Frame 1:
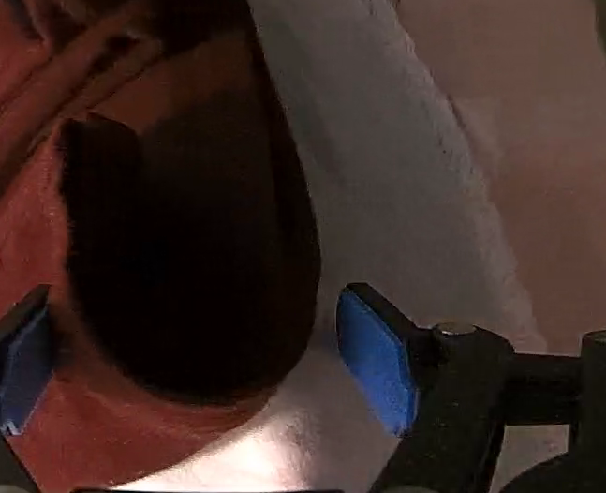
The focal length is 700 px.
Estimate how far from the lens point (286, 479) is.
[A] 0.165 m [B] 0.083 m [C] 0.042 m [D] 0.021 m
[A] 0.165 m
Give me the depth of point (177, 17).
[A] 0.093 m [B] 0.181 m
[B] 0.181 m
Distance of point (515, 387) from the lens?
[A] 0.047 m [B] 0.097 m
[B] 0.097 m
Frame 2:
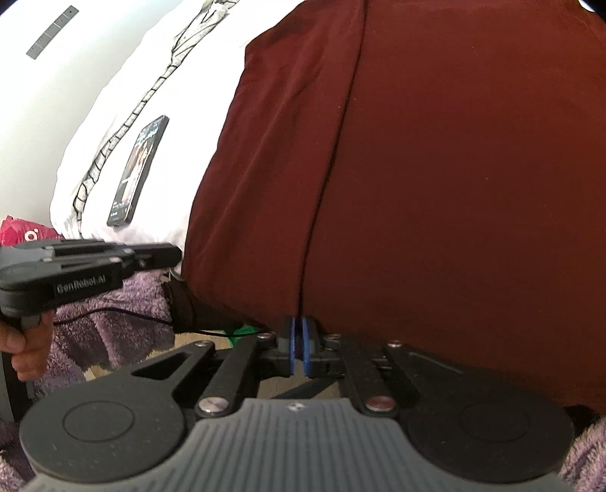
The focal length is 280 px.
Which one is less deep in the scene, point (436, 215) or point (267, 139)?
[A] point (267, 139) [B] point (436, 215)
[B] point (436, 215)
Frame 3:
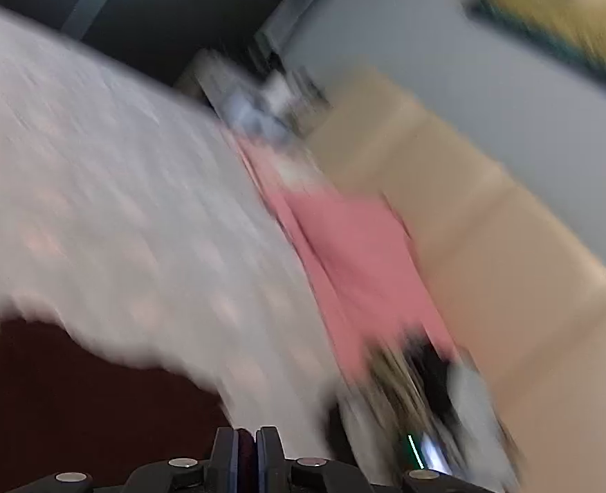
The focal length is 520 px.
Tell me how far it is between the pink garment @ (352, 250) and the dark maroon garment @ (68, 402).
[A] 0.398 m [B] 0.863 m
[B] 0.863 m
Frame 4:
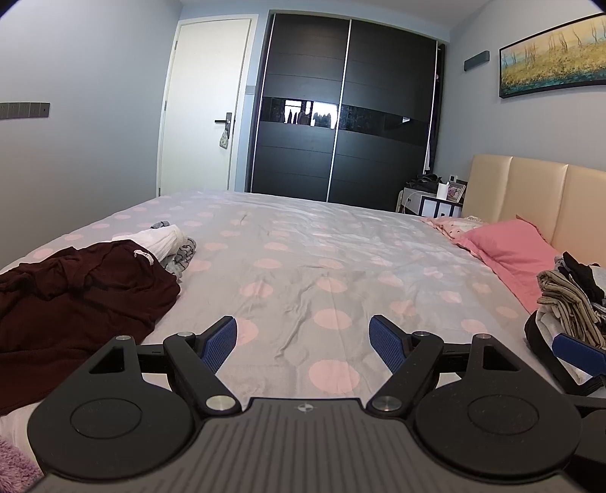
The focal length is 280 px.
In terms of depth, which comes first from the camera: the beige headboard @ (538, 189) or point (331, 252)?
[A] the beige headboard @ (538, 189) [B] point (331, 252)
[B] point (331, 252)
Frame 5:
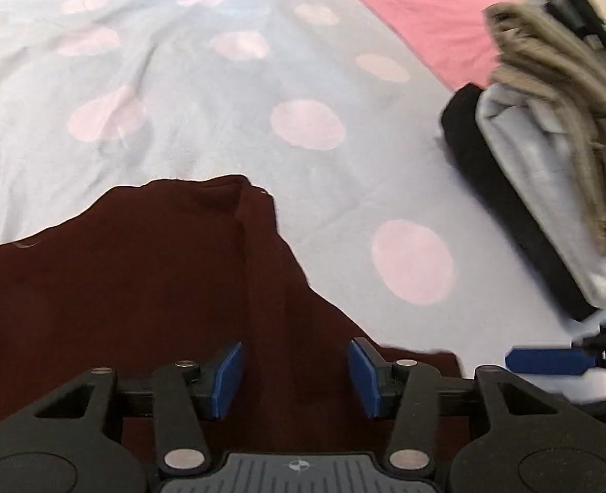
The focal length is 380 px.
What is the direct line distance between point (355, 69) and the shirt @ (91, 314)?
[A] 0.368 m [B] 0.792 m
[A] 0.368 m
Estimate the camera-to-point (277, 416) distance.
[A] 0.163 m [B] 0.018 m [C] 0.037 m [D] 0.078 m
[A] 0.163 m
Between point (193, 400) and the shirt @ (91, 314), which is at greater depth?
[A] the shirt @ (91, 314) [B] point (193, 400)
[A] the shirt @ (91, 314)
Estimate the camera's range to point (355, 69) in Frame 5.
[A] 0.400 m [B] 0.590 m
[A] 0.400 m
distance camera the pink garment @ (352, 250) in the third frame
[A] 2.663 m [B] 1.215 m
[B] 1.215 m
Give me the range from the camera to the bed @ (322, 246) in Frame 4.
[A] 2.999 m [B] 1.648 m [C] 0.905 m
[C] 0.905 m
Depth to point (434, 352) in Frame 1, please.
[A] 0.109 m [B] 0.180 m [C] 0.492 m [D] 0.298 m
[A] 0.109 m
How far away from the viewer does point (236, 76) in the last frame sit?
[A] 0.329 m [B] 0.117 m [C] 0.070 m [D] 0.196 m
[A] 0.329 m
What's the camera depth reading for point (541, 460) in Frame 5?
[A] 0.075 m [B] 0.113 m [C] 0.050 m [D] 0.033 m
[C] 0.050 m
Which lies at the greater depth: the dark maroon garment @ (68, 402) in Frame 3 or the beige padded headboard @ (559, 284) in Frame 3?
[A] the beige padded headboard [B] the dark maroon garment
[A] the beige padded headboard
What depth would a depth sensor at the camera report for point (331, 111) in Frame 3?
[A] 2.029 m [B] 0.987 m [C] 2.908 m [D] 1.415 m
[A] 2.029 m
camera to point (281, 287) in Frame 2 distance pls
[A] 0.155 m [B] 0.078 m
[A] 0.155 m
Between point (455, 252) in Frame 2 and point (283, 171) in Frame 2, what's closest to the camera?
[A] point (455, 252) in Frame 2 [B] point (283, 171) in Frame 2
[A] point (455, 252) in Frame 2
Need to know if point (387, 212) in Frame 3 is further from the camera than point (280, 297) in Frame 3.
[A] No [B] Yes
[B] Yes
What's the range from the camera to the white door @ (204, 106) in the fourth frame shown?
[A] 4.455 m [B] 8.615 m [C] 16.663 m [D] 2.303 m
[D] 2.303 m
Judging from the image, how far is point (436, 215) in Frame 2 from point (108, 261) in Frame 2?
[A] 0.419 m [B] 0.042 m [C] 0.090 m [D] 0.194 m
[D] 0.194 m
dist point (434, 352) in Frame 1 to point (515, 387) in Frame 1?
0.016 m.
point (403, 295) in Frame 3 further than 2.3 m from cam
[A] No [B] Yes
[A] No
